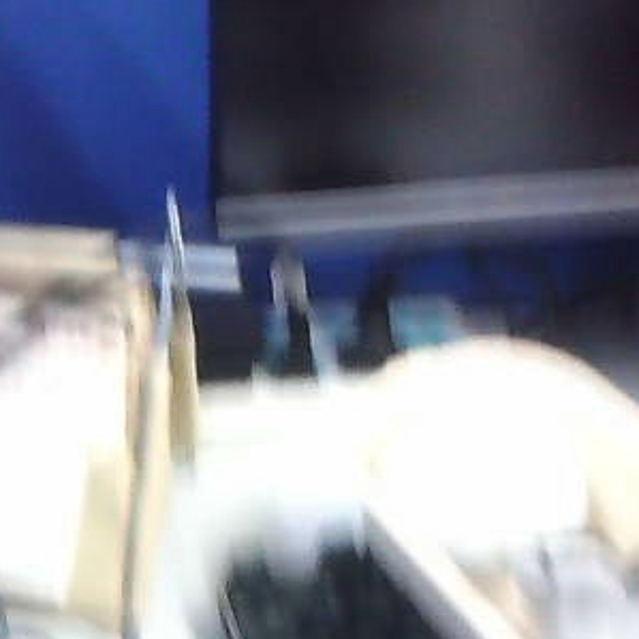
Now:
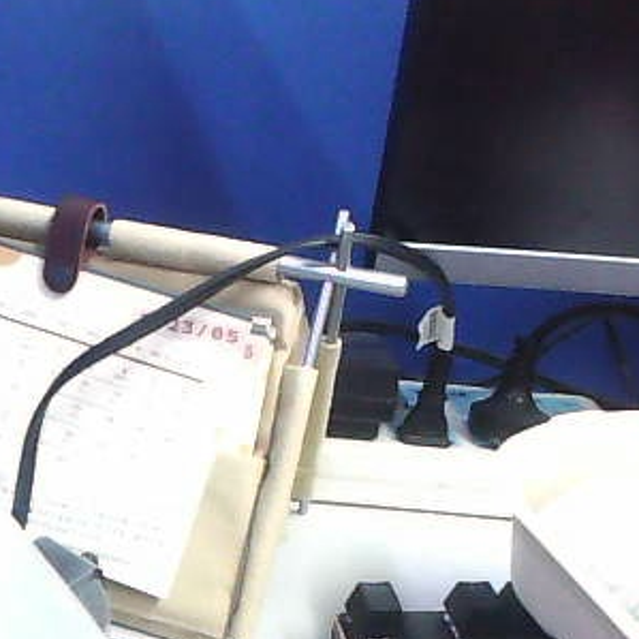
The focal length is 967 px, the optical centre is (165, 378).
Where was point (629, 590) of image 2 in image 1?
[457, 543]
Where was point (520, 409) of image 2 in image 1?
[379, 336]
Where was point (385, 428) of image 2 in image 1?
[258, 367]
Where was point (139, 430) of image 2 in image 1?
[12, 432]
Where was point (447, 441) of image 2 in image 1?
[316, 376]
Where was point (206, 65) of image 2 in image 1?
[38, 29]
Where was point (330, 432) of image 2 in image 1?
[205, 381]
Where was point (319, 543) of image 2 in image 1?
[204, 497]
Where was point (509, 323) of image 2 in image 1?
[368, 247]
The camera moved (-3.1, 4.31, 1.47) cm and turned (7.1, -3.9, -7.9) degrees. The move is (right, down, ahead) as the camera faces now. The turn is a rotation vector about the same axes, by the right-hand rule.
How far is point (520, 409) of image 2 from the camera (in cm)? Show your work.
Match in image 1: (379, 336)
Lens distortion: small
With the camera's turn undone = (379, 336) rotated by (-7.1, 3.9, 7.9) degrees = (446, 491)
Disparity in y = 491 - 409 = 82 px
Pixels from centre = 491 - 378 = 113 px
Depth = (focal length × move down - pixels from centre × move ahead) / disparity = (967 × 4.31 - 113 × 1.47) / 82 = (4167.77 - 166.11) / 82 = 4001.66 / 82 = 48.8 cm
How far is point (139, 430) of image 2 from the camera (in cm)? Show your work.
Match in image 1: (12, 432)
Lens distortion: small
With the camera's turn undone = (12, 432) rotated by (-7.1, 3.9, 7.9) degrees = (63, 535)
Disparity in y = 535 - 430 = 105 px
Pixels from centre = 535 - 378 = 157 px
Depth = (focal length × move down - pixels from centre × move ahead) / disparity = (967 × 4.31 - 157 × 1.47) / 105 = (4167.77 - 230.79) / 105 = 3936.98 / 105 = 37.5 cm
